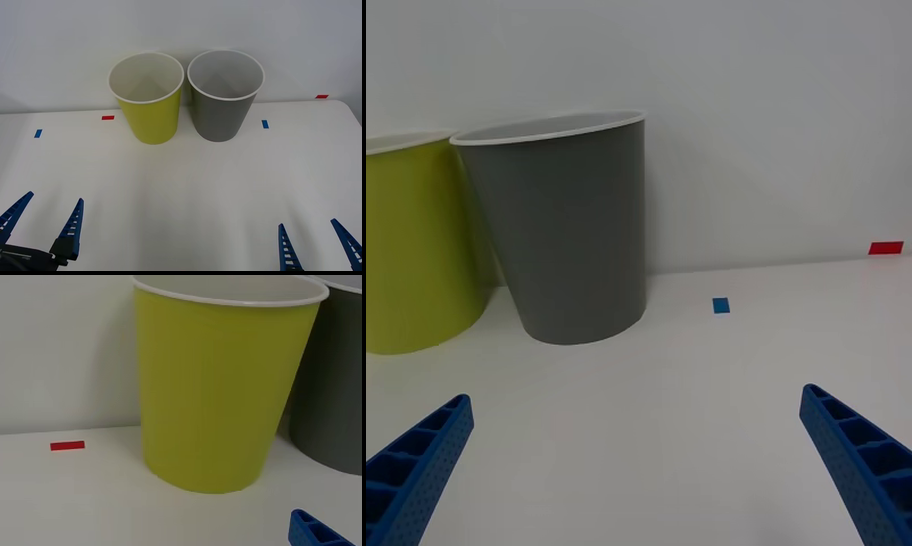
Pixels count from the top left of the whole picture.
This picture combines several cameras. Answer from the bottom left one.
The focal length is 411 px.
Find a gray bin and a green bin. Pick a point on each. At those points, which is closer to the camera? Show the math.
Gray bin: pixel (356, 377), depth ≈ 46.0 cm
Green bin: pixel (221, 377), depth ≈ 39.1 cm
Comparison: 39.1 < 46.0
Answer: green bin
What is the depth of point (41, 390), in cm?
56.0
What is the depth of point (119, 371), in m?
0.568
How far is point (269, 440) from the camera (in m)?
0.468
